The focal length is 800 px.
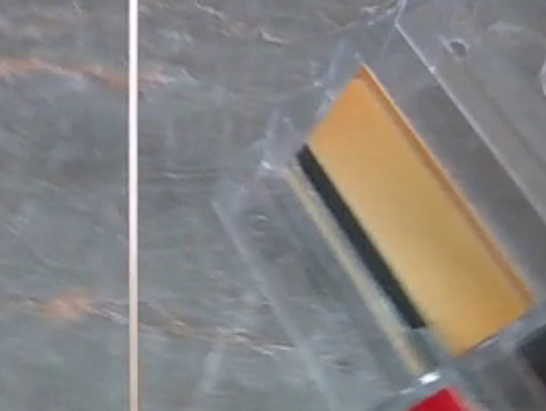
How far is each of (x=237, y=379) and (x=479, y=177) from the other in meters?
0.115

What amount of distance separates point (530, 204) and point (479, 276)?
0.089ft

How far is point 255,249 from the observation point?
31.4 centimetres

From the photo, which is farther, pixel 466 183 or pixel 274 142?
pixel 274 142

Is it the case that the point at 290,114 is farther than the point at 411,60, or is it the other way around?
the point at 290,114

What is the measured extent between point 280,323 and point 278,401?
0.093 feet

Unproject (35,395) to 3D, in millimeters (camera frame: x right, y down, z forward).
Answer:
(-90, 73, 297)

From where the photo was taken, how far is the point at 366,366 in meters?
0.299

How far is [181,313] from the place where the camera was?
30.7 cm

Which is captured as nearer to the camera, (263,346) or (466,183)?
(466,183)

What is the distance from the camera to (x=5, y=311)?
30.8cm

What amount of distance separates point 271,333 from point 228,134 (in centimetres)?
8.3

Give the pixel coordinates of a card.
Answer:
[134, 190]

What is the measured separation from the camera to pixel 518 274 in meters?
0.235

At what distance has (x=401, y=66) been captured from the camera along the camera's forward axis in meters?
0.266

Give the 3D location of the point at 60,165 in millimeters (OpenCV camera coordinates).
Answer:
(-89, -17, 328)

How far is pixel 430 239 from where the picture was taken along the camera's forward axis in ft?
0.791

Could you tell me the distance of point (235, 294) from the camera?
309 millimetres

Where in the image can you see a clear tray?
[508,292]
